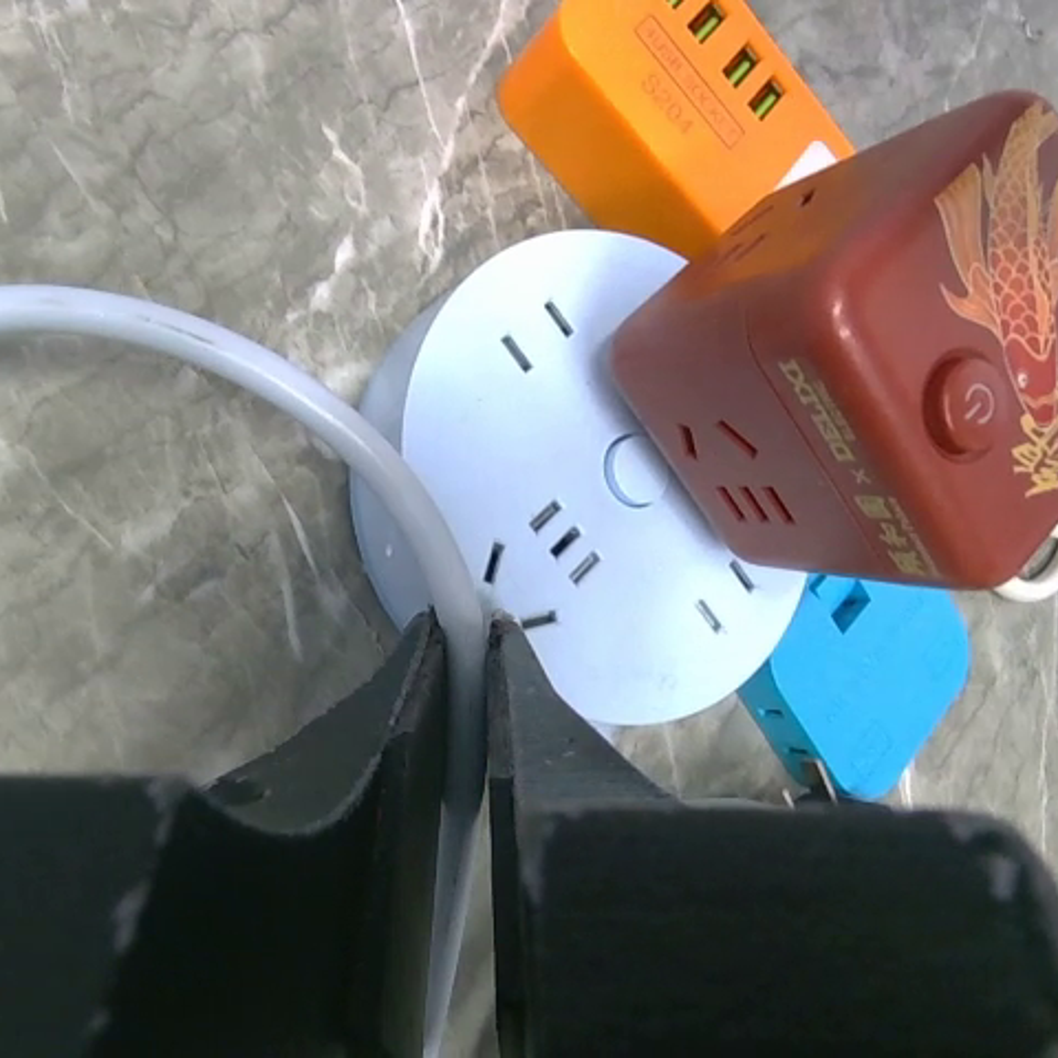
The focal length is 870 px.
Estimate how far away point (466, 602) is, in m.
0.136
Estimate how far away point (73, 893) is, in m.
0.031
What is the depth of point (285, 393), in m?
0.130
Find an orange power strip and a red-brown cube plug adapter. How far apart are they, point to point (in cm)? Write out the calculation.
Orange power strip: pixel (668, 111), depth ≈ 18.5 cm
Red-brown cube plug adapter: pixel (913, 353), depth ≈ 11.1 cm
Offset in the image plane ≈ 7.0 cm
Depth offset = 18.5 − 11.1 = 7.4 cm
Total distance = √(offset in the image plane² + depth offset²) = √(7.0² + 7.4²) = 10.2 cm
